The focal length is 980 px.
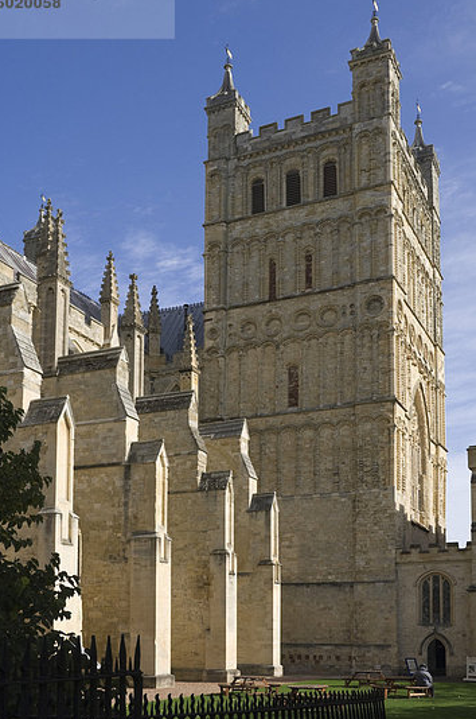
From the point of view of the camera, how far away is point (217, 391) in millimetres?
46970

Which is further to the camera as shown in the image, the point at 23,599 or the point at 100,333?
the point at 100,333

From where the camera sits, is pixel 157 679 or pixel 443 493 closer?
pixel 157 679

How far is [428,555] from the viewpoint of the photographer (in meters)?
39.6

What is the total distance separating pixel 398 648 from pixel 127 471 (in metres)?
17.7

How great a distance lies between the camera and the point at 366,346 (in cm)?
4402

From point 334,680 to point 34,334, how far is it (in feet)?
51.7

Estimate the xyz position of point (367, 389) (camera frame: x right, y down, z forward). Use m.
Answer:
(5.72, 1.33, 43.36)

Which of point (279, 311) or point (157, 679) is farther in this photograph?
point (279, 311)

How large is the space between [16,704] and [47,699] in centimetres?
58

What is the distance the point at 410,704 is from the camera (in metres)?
23.2

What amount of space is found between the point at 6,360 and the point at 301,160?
1081 inches

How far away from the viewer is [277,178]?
48606 millimetres

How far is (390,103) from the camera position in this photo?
1825 inches

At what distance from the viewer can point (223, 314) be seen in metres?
47.7

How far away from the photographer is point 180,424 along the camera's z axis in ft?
109

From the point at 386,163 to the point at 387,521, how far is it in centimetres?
1640

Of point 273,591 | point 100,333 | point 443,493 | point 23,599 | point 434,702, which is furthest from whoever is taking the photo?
point 443,493

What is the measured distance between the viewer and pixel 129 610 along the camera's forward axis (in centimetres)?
2623

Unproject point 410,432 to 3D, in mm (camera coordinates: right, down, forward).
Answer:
(7981, 3383, 45457)

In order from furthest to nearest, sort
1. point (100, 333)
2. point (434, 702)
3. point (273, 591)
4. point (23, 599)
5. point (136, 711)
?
point (100, 333) → point (273, 591) → point (434, 702) → point (23, 599) → point (136, 711)

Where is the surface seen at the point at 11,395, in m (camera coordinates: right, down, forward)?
(-5.45, 0.86, 23.65)

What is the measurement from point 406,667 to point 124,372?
18.0 meters
